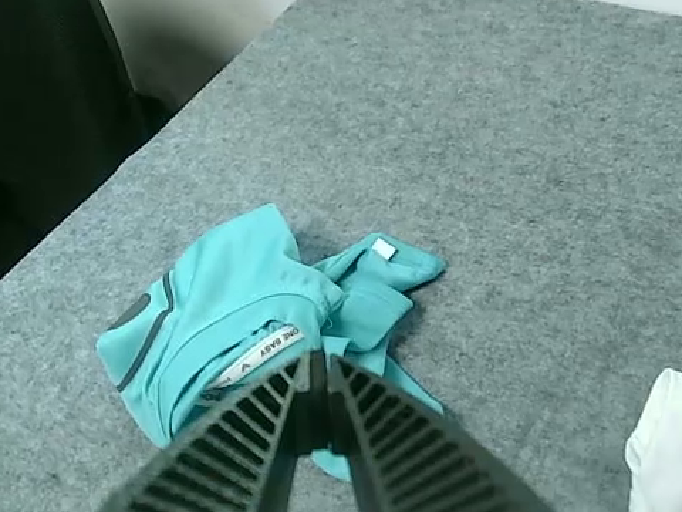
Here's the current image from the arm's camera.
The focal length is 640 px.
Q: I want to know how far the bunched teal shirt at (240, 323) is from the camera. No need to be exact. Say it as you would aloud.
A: three hundred forty-seven millimetres
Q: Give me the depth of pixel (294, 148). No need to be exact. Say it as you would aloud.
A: four hundred eighty-nine millimetres
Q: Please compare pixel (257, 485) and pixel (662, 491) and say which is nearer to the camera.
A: pixel (257, 485)
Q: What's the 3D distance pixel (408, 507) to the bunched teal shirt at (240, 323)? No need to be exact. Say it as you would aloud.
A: two hundred sixty-eight millimetres
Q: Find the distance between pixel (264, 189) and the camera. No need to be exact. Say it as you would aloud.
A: four hundred sixty-nine millimetres
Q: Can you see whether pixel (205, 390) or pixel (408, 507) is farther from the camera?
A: pixel (205, 390)
